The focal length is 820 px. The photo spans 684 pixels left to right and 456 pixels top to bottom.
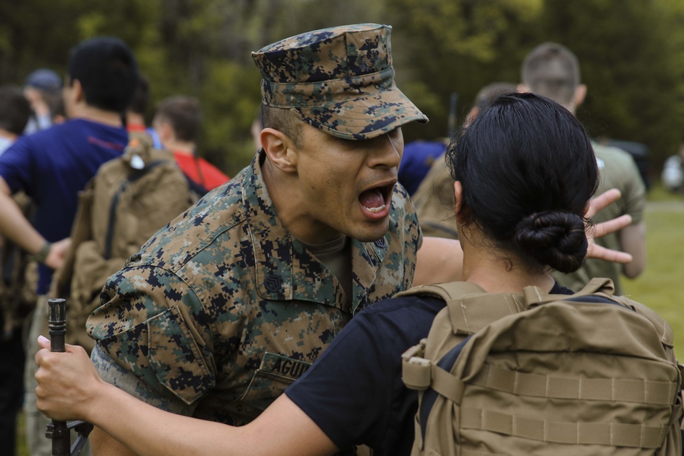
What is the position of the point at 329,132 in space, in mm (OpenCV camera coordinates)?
(-36, -269, 2326)

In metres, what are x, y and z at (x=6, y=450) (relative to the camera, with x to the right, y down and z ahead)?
(-2.21, 1.47, 5.41)

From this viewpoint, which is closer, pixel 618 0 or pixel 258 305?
pixel 258 305

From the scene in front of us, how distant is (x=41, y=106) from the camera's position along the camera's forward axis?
8578 mm

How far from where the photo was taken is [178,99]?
6.49 metres

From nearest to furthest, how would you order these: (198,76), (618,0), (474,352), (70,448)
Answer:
(474,352)
(70,448)
(198,76)
(618,0)

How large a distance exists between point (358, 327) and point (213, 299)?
56 cm

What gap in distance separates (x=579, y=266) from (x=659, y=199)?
28.8 metres

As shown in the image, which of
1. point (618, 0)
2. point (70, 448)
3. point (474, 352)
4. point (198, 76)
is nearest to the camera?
point (474, 352)

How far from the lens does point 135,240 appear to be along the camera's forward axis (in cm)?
423

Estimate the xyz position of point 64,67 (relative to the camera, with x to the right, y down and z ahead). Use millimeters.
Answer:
(-6892, -3994, 20406)

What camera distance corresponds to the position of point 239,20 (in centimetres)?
2217

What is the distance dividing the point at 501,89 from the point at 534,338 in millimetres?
3248

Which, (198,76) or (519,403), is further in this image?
(198,76)

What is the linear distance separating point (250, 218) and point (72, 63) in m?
3.02

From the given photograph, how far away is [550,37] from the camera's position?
31969 millimetres

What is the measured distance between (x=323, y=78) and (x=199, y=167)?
360 cm

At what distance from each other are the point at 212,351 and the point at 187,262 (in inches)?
10.3

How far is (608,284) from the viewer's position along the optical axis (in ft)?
6.38

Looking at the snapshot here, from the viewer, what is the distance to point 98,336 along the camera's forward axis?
7.49ft

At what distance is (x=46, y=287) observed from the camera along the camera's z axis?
193 inches

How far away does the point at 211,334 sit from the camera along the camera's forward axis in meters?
2.30
